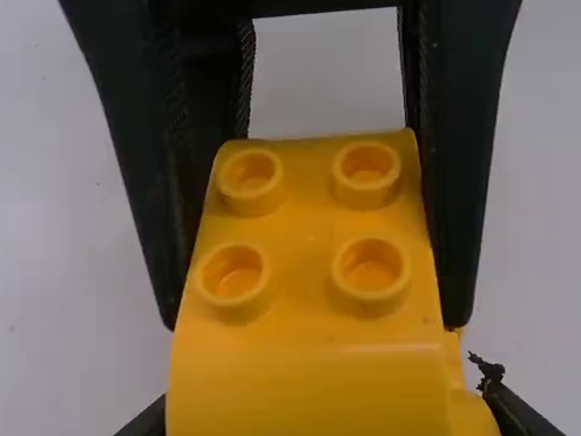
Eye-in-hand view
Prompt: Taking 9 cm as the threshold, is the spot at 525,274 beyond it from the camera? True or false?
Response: True

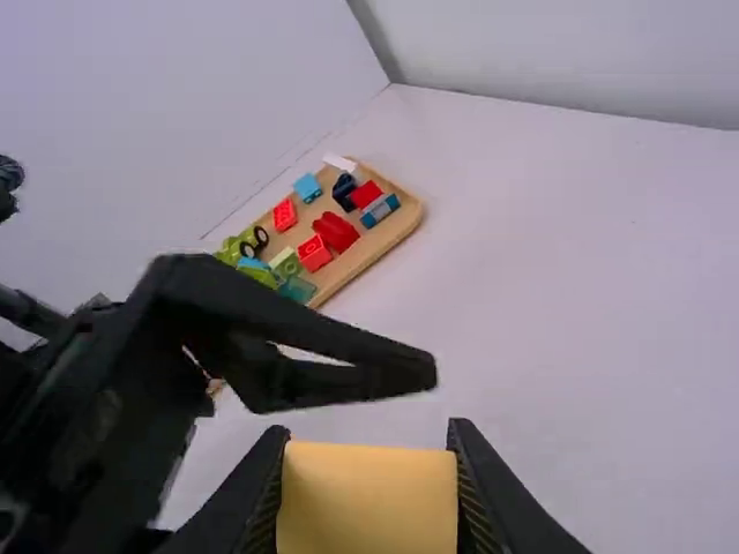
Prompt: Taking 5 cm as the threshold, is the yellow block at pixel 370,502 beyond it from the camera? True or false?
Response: True

